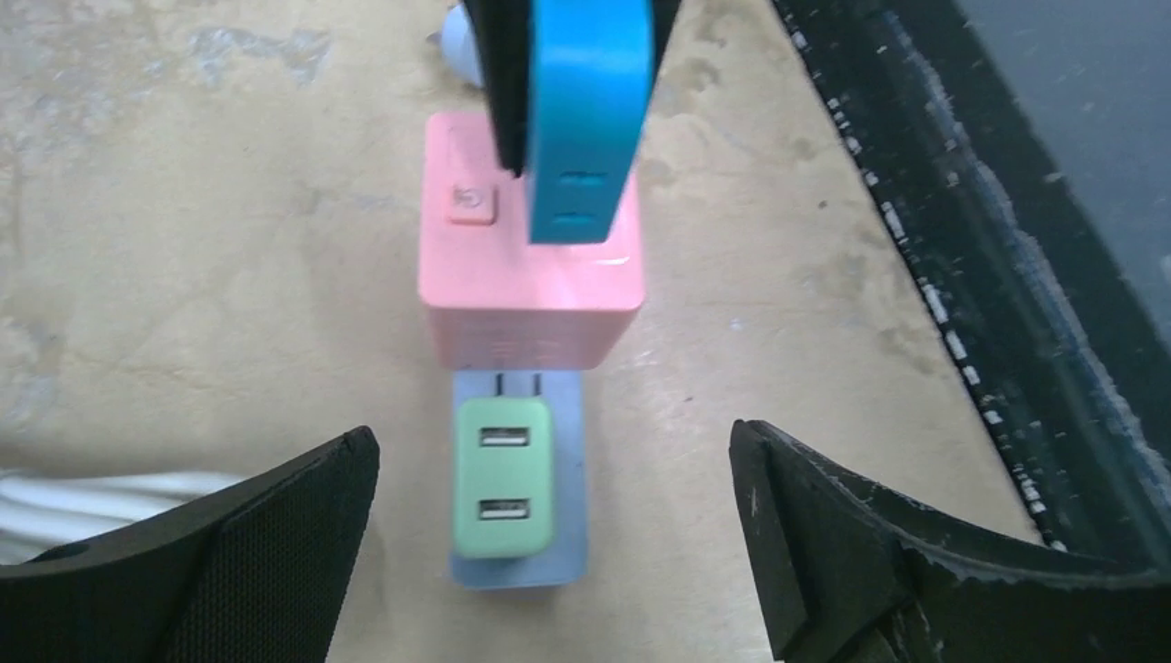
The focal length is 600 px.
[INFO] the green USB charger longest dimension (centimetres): 4
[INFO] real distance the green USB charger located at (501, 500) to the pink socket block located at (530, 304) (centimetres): 5
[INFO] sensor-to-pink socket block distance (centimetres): 15
